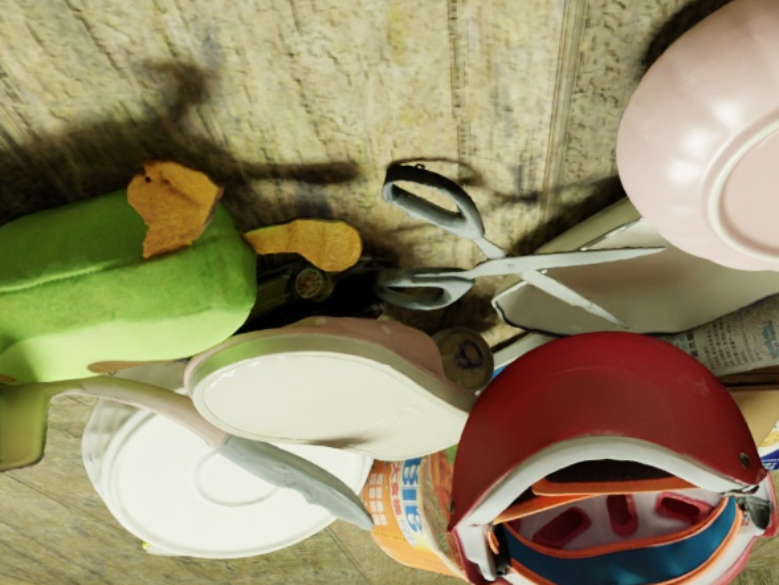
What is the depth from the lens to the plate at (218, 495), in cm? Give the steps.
Edges: (96, 401), (334, 521)
Real span parallel to the image plane: about 18.7 cm
Span in pixels = sqrt((334 - 96)^2 + (521 - 401)^2) = 267 px
Focal length: about 1220 px
Distance = focal length * real span / span in pixels = 1220 * 18.7 / 267 = 85.4 cm
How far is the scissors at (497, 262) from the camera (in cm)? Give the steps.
Edges: (390, 165), (653, 255)
Real span parallel to the image plane: about 15.0 cm
Span in pixels = sqrt((653 - 390)^2 + (255 - 165)^2) = 278 px
Distance = focal length * real span / span in pixels = 1220 * 15.0 / 278 = 65.8 cm
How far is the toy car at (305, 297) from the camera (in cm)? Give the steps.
Edges: (235, 335), (395, 265)
Real span parallel to the image plane: about 10.6 cm
Span in pixels = sqrt((395 - 235)^2 + (335 - 265)^2) = 175 px
Distance = focal length * real span / span in pixels = 1220 * 10.6 / 175 = 73.9 cm
